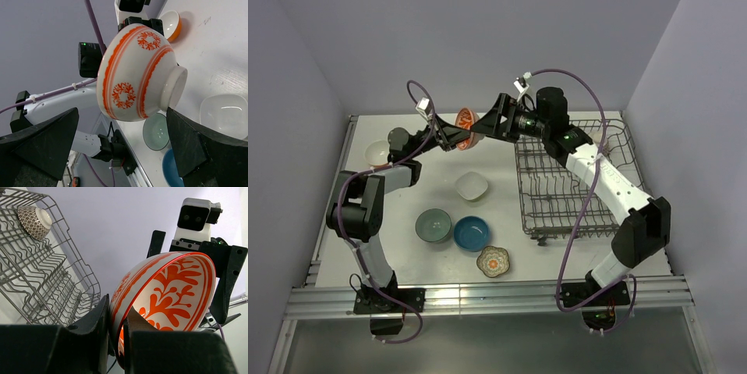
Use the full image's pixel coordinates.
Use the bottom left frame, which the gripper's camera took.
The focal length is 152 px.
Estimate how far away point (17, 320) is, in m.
0.344
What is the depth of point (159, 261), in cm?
10.4
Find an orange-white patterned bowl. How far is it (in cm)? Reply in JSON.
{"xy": [170, 292], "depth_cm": 16.2}
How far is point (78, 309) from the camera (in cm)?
63.2
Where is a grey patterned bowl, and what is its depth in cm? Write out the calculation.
Pixel: (34, 221)
Opposite edges: (24, 229), (44, 209)
Size in pixels = sqrt((44 - 24)**2 + (229 - 209)**2) = 28 px
Physical size ~ 9.5 cm
Depth = focal length * physical size / size in pixels = 152 * 9.5 / 28 = 51.6 cm
